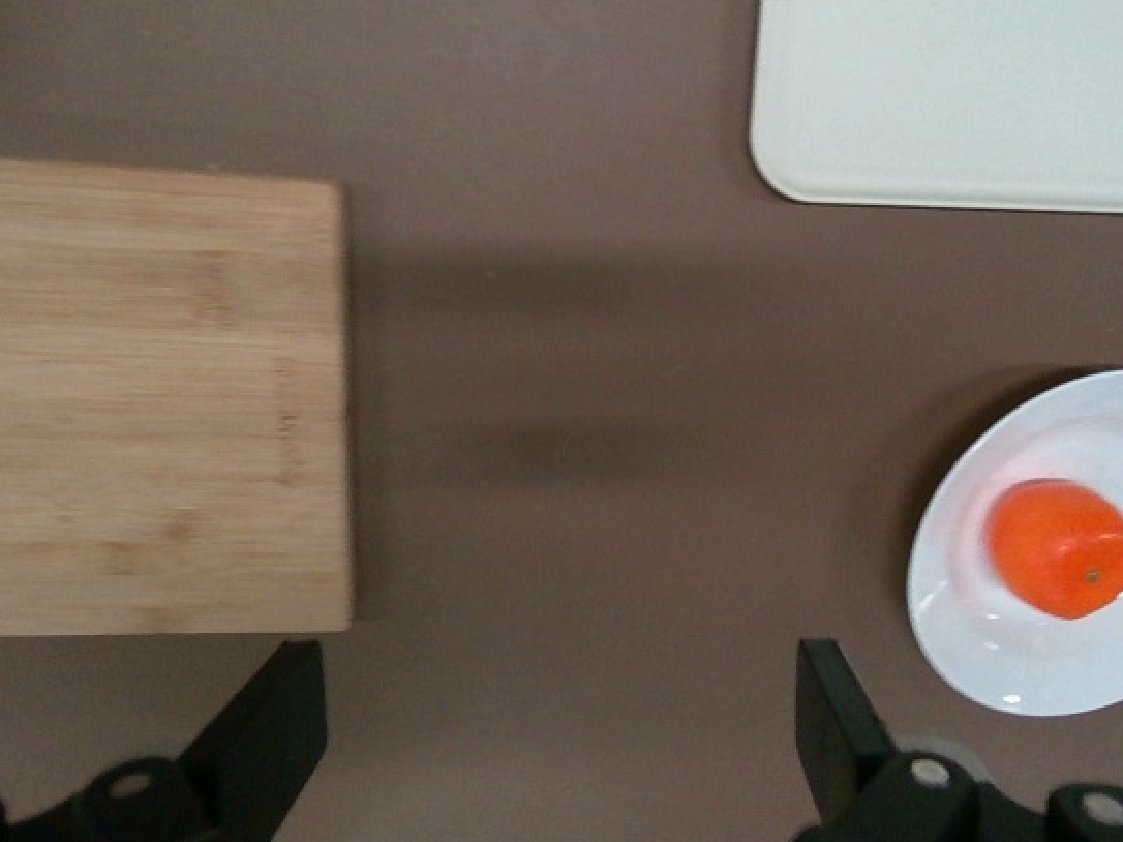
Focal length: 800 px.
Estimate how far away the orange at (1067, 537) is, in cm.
44.5
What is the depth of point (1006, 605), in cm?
49.2
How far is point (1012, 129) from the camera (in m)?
0.417
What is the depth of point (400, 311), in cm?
39.8
